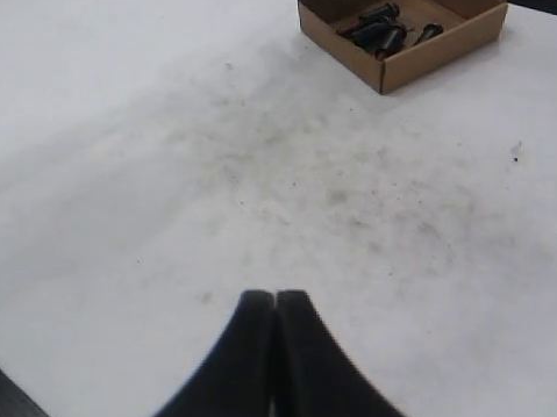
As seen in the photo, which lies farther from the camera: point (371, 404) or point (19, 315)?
Point (19, 315)
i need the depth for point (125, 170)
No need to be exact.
52 cm
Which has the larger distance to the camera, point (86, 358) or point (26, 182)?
Point (26, 182)
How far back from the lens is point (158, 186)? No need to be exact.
50 cm
